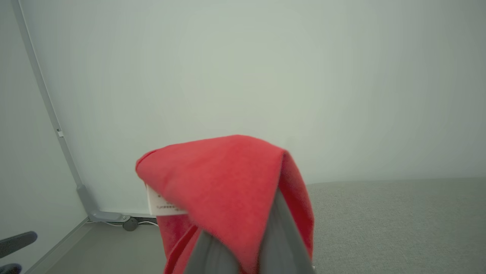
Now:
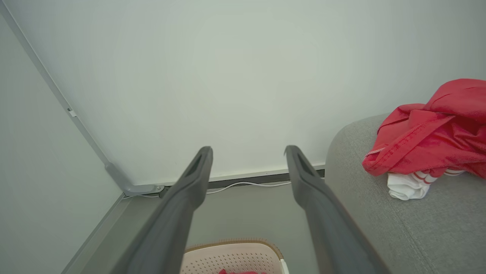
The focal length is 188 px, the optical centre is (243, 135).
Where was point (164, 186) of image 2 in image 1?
[130, 217]
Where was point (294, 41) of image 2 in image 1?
[266, 109]
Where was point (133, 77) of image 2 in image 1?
[125, 112]
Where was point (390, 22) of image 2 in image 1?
[343, 106]
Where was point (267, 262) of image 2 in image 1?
out of view
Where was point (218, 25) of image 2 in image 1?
[205, 86]
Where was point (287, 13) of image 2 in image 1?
[261, 87]
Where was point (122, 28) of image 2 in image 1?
[125, 72]
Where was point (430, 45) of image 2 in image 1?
[375, 128]
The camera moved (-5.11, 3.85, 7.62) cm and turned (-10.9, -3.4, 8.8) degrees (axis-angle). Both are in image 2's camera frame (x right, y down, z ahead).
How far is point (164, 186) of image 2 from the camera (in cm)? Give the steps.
Same point in image 1: (130, 217)
Lens distortion: small
With the camera's turn undone = (130, 217) rotated by (10.9, 3.4, -8.8) degrees = (161, 189)
Parallax in x = 161 - 164 = -3 px, too small to triangulate
Depth ~ 79.9 cm
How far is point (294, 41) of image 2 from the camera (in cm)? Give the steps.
Same point in image 1: (266, 109)
Lens distortion: small
With the camera's turn undone = (266, 109) rotated by (10.9, 3.4, -8.8) degrees = (271, 66)
Parallax in y = 66 - 41 = 25 px
Pixels from centre = 66 - 135 = -69 px
Depth = (focal length * move down - pixels from centre * move ahead) / parallax = (188 * 3.85 - (-69) * 7.62) / 25 = (723.8 - (-525.78)) / 25 = 1249.58 / 25 = 50.0 cm
